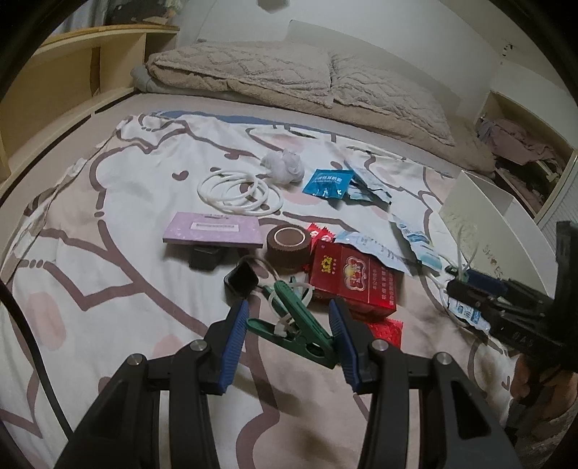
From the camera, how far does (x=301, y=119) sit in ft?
2.008

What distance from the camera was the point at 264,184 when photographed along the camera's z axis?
303mm

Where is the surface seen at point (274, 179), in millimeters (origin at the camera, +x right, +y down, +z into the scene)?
(-19, -98, 310)

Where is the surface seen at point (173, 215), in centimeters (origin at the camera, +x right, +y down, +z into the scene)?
(-13.1, -3.7, 23.0)

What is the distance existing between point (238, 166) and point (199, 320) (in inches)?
9.83

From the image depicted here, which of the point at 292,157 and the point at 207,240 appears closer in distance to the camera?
the point at 207,240

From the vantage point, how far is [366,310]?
18.8 centimetres

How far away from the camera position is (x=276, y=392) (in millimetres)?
137

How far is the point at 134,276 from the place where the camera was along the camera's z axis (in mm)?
167

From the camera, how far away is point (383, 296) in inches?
7.39

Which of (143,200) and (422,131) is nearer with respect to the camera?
(143,200)

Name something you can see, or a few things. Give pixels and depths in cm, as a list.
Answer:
- patterned bedspread (119,224): 19.5 cm
- green clothes clip (299,328): 10.6 cm
- purple card (213,232): 20.1 cm
- black cube (241,277): 17.5 cm
- brown tape roll (289,243): 20.4 cm

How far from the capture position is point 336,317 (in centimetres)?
9.9

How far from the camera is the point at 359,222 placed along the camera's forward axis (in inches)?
11.68

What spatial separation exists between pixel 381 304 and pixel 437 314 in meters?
0.105

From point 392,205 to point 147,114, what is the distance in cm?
53.6

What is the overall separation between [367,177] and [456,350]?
29.4 centimetres
